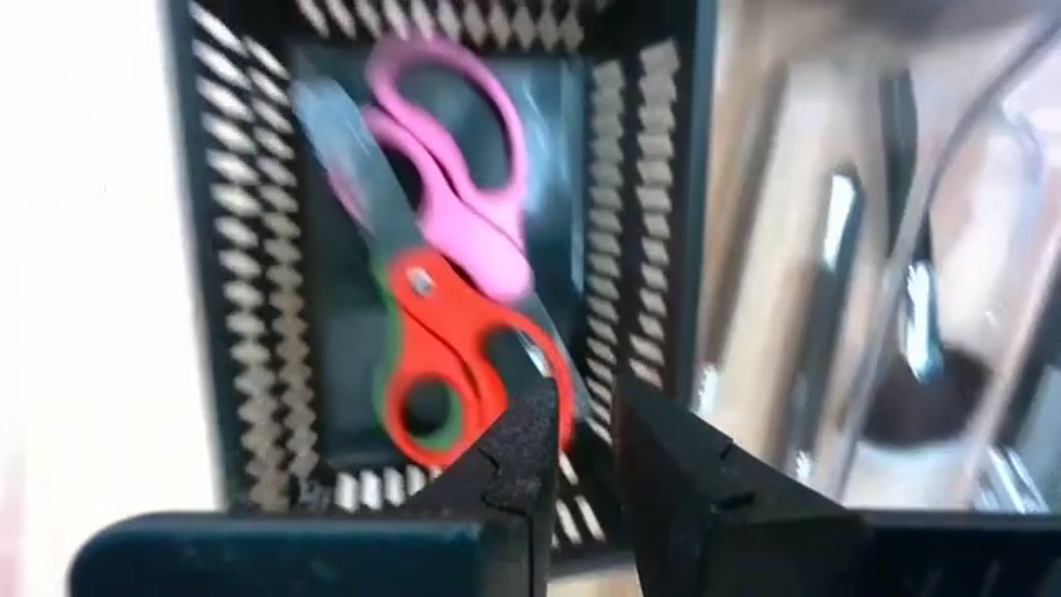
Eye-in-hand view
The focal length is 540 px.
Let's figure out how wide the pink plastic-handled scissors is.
Side to side, the width of the pink plastic-handled scissors is about 3.4cm.

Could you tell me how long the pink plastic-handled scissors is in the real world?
The longest measurement of the pink plastic-handled scissors is around 7.9cm.

